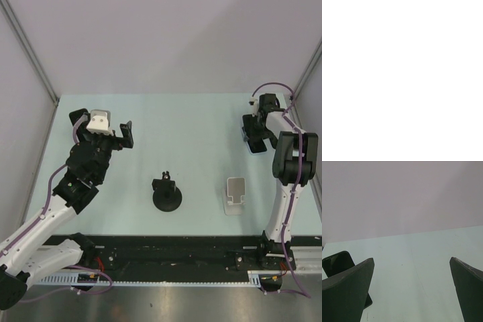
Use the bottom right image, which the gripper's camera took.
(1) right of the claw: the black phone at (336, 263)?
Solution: No.
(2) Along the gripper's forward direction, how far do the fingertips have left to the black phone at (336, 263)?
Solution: 4.2 in.
